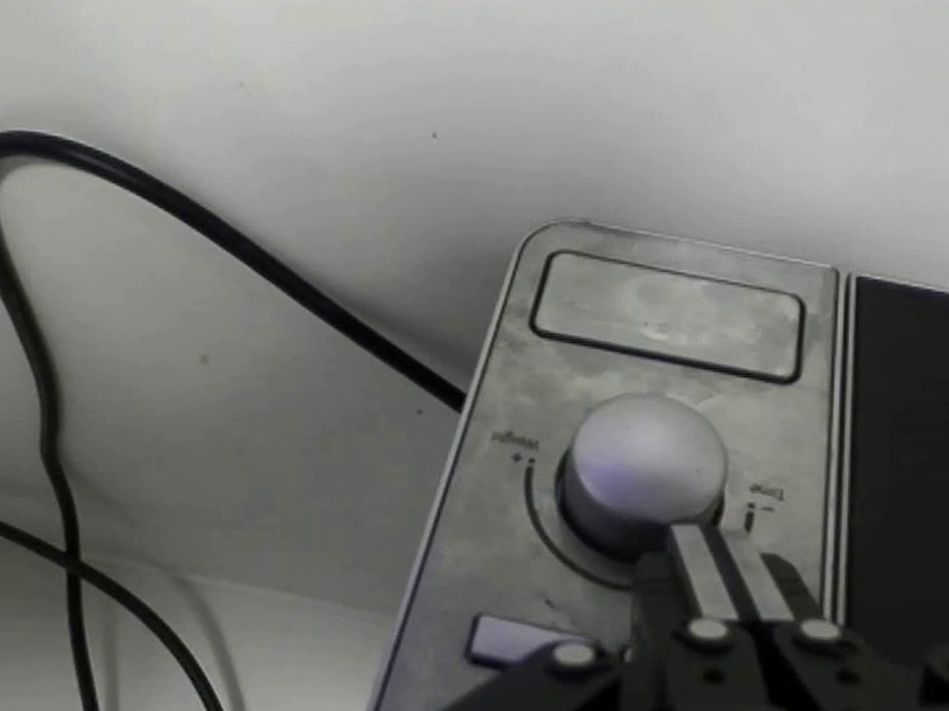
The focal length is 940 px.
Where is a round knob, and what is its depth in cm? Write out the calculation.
Location: (644, 466)
Edges: (563, 513), (714, 429)
Span in the image = sqrt((714 - 563)^2 + (513 - 429)^2) = 173 px
True span ≈ 3.3 cm
Depth = focal length * true span / span in the image = 940 * 3.3 / 173 = 17.9 cm
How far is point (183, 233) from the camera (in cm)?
28.6
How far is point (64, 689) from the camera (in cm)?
47.3
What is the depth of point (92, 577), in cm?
45.0
